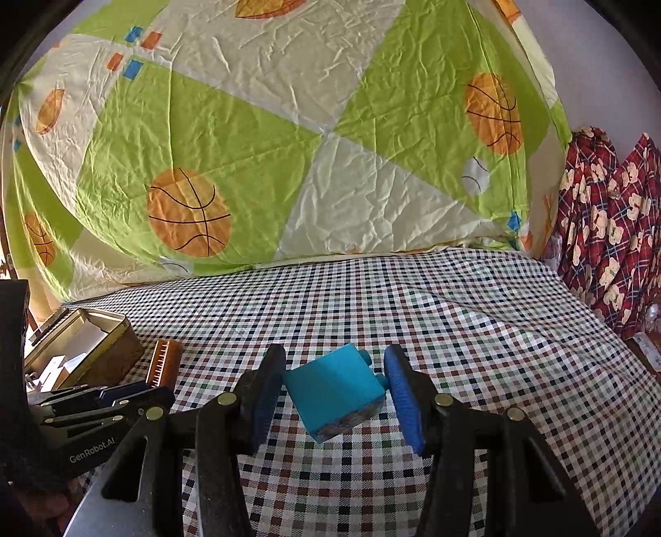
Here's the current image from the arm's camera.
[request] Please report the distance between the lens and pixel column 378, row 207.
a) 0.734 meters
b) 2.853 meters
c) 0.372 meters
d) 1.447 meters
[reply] c
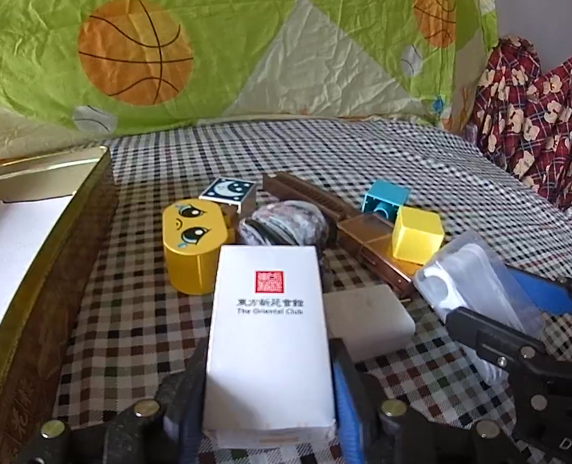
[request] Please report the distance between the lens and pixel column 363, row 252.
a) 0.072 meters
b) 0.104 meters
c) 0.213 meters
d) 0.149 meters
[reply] c
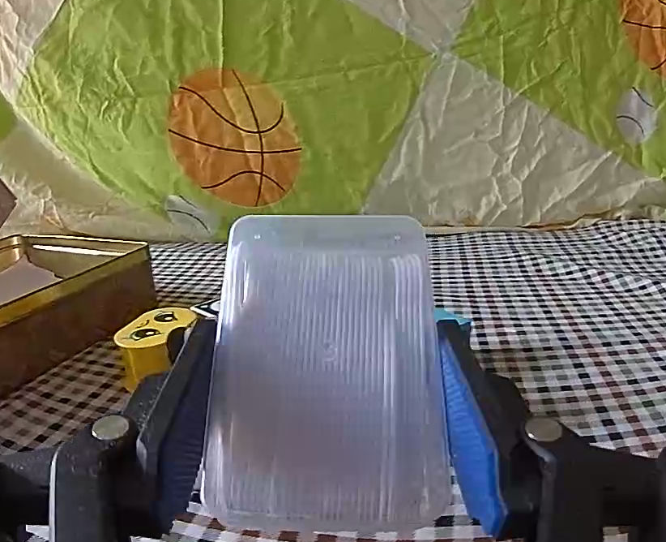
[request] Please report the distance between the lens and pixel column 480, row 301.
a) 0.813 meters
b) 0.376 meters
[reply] b
